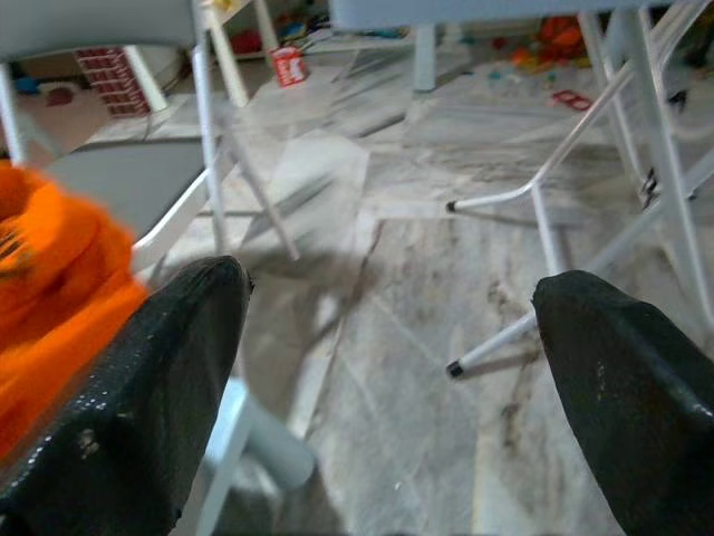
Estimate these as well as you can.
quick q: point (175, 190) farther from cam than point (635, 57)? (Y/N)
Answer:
Y
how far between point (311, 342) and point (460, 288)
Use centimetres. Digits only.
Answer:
35.6
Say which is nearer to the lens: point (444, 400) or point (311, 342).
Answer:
point (444, 400)
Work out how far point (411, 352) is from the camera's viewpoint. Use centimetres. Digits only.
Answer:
93.2
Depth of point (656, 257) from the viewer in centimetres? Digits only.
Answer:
100.3
